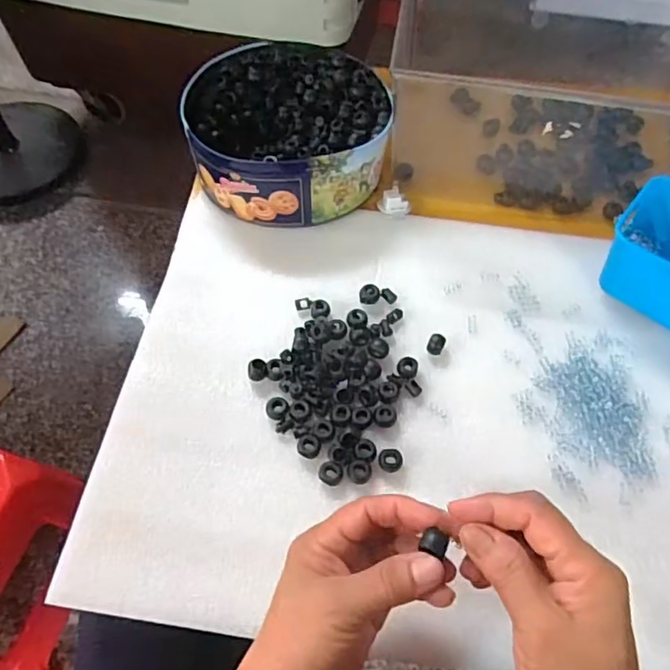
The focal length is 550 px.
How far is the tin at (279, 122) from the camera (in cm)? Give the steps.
Opposite edges: (179, 116), (393, 116)
Real size ≈ 21.1 cm
Apparent size = 393 - 179 = 214 px
Depth = focal length × real size / apparent size = 550 × 21.1 / 214 = 54.2 cm
